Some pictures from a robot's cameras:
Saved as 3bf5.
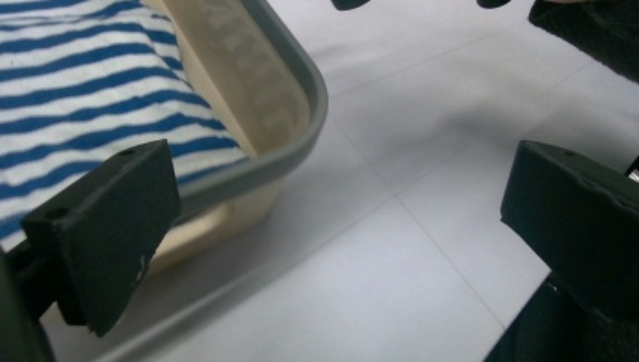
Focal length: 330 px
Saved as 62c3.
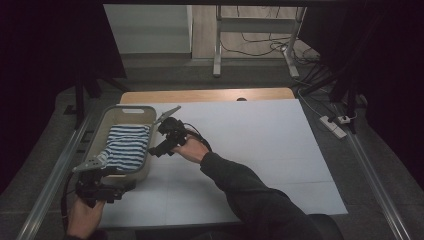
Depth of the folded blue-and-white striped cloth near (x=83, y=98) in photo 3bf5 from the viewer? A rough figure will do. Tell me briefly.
Depth: 169mm.
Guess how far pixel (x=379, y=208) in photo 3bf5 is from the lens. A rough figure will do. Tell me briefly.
221mm or so.
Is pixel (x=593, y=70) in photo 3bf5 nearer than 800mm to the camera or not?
Yes.
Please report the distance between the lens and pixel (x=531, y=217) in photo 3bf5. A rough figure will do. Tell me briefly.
About 82mm from the camera.
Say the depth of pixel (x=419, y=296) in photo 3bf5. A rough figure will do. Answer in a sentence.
Pixel (x=419, y=296) in photo 3bf5 sits about 198mm away.
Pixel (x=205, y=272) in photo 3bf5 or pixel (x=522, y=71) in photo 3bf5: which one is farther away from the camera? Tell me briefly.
Looks like pixel (x=522, y=71) in photo 3bf5.
